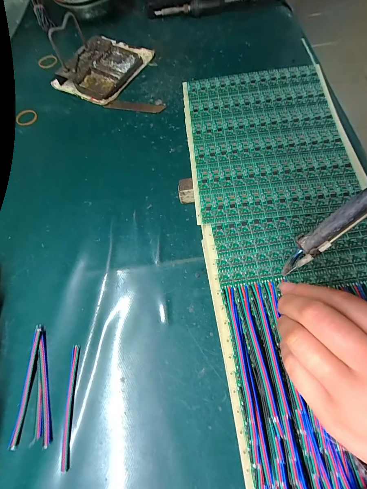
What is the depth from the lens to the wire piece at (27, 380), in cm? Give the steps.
Edge pixels: (40, 325), (12, 450)
Actual span across the line of sight ≈ 12.3 cm
Apparent span = √((40 - 12)² + (450 - 325)²) = 128 px
Focal length ≈ 230 px
Depth = focal length · actual span / apparent span = 230 · 12.3 / 128 = 22.1 cm
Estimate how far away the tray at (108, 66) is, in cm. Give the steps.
Edge pixels: (51, 84), (154, 51)
Actual span across the line of sight ≈ 18.6 cm
Apparent span = √((154 - 51)² + (84 - 51)²) = 108 px
Depth = focal length · actual span / apparent span = 230 · 18.6 / 108 = 39.6 cm
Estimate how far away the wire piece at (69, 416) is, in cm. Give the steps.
Edge pixels: (75, 345), (64, 472)
Actual span across the line of sight ≈ 11.8 cm
Apparent span = √((75 - 64)² + (472 - 345)²) = 127 px
Depth = focal length · actual span / apparent span = 230 · 11.8 / 127 = 21.4 cm
